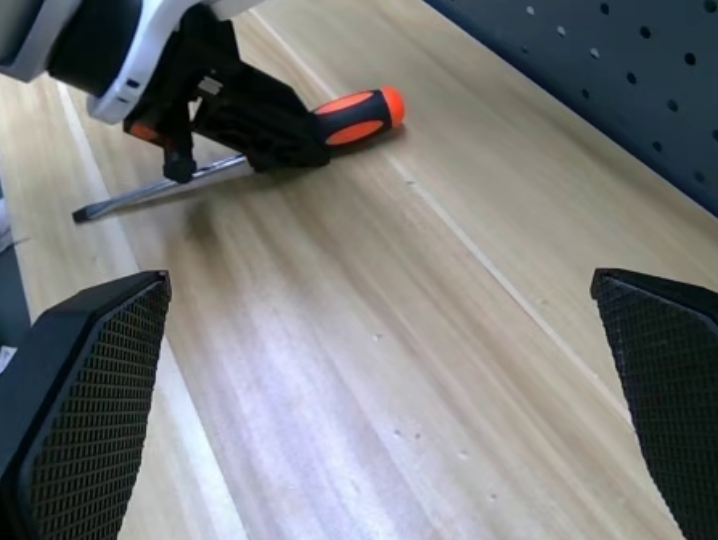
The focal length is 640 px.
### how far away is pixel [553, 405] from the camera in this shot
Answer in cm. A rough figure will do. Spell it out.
twenty-six centimetres

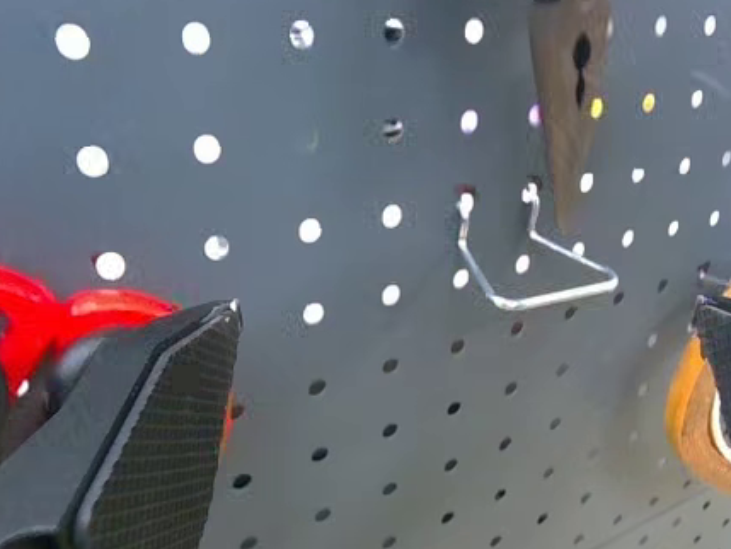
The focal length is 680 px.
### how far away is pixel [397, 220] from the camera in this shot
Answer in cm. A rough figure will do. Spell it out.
eighteen centimetres

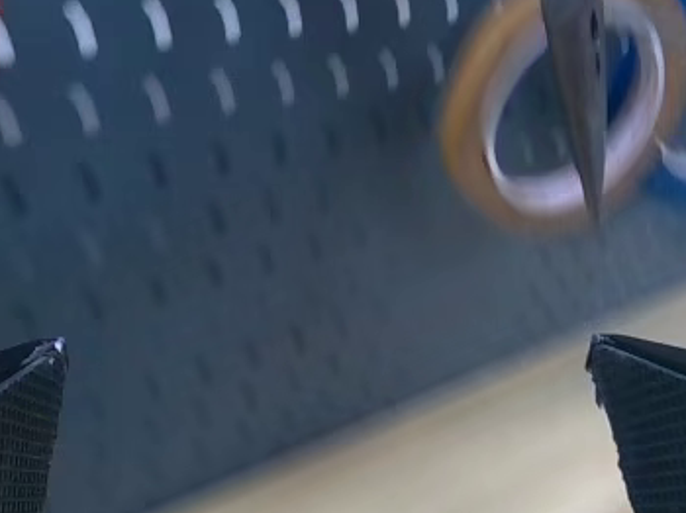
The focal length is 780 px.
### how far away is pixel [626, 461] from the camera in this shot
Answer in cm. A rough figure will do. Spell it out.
ten centimetres

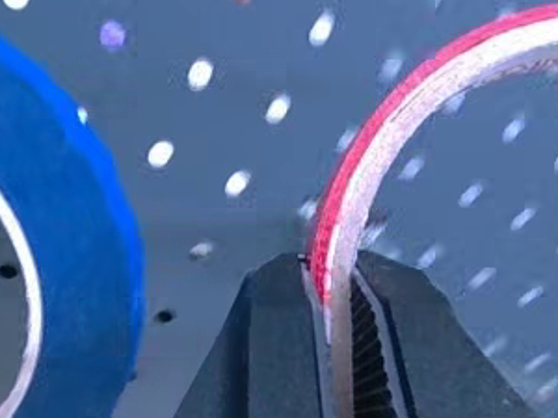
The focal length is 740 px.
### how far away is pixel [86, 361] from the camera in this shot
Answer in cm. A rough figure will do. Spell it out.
fourteen centimetres

